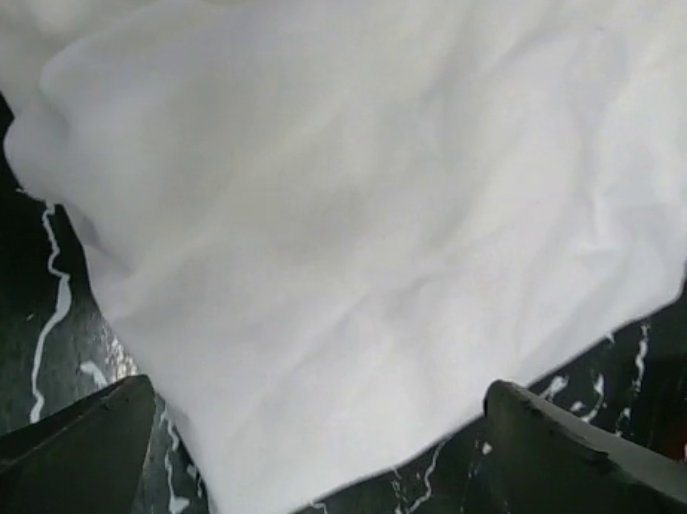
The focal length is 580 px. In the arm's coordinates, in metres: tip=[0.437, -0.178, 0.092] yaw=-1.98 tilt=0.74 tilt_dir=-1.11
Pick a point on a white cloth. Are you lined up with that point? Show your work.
White cloth: pixel (371, 190)
Going straight down, the gripper lands at: (251, 343)
Offset right in the picture ≈ 0.036 m
Offset up in the picture ≈ 0.048 m
Picture right, in the arm's axes = (cos(yaw), sin(yaw)) = (cos(-1.98), sin(-1.98)) = (-0.398, -0.917)
Picture up, in the arm's axes = (-sin(yaw), cos(yaw)) = (0.917, -0.398)
Move = offset right * picture right + offset up * picture up = 0.036 * (-0.398, -0.917) + 0.048 * (0.917, -0.398) = (0.030, -0.052) m
New position = tip + move = (0.437, -0.178) + (0.030, -0.052) = (0.467, -0.230) m
Distance to move = sqrt(0.030^2 + (-0.052)^2) = 0.060 m
Lined up (within 0.02 m)? 0.060 >= 0.02, so no
